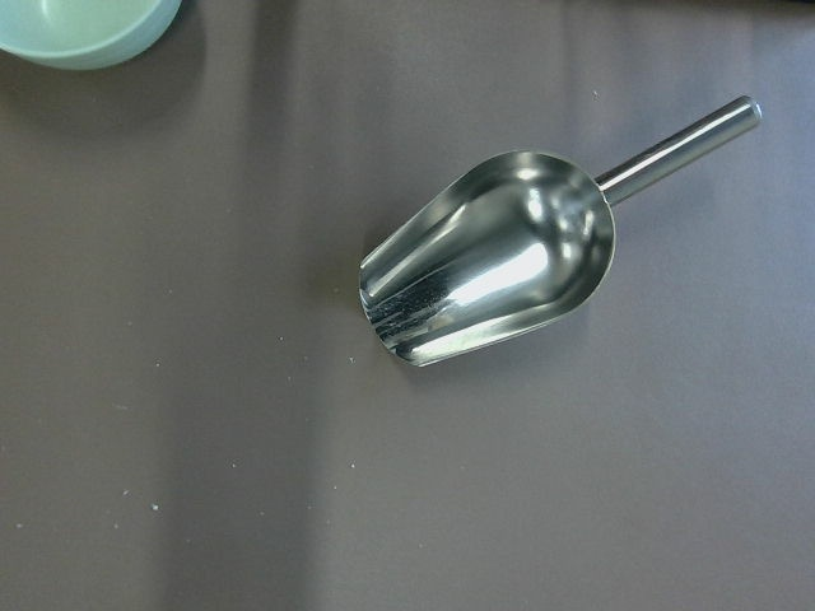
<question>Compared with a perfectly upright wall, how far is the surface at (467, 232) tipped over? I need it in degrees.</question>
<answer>78</answer>
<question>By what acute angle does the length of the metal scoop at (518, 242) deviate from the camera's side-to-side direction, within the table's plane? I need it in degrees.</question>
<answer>34</answer>
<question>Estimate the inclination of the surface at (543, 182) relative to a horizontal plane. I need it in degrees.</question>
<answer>37</answer>
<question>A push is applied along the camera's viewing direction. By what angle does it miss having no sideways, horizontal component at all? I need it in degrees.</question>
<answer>4</answer>
